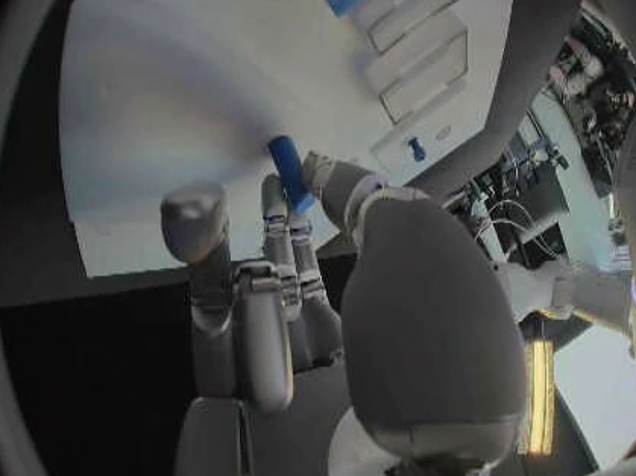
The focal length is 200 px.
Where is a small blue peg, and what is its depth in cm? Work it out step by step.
Location: (287, 172)
Edge pixels: (278, 137), (304, 209)
Span in pixels = √((304 − 278)² + (209 − 137)²) = 77 px
True span ≈ 4.1 cm
Depth = focal length × true span ÷ span in pixels = 200 × 4.1 ÷ 77 = 10.6 cm
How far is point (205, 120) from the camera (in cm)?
8.5
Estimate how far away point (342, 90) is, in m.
0.12
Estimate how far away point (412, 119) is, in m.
0.17
